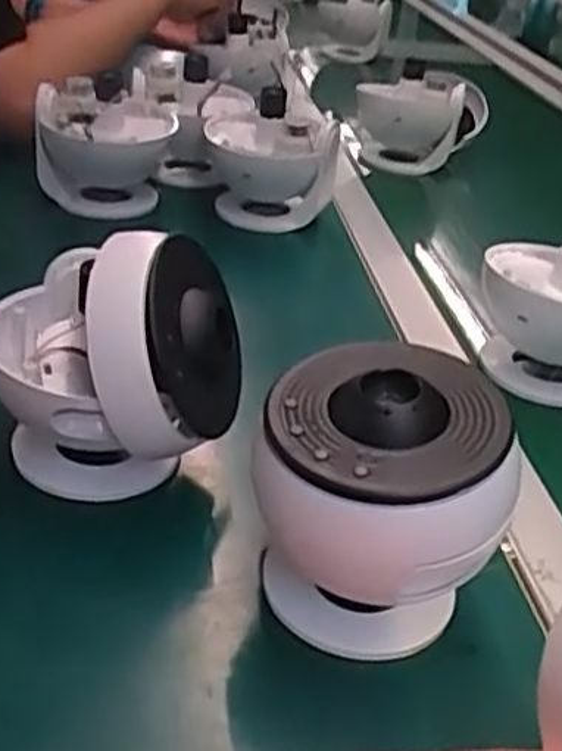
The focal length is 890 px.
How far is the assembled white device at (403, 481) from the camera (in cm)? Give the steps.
Opposite edges: (385, 340), (385, 660)
Actual size ~ 14.3 cm
Size in the image = 660 - 340 = 320 px
Depth = focal length * actual size / size in the image = 890 * 14.3 / 320 = 39.8 cm
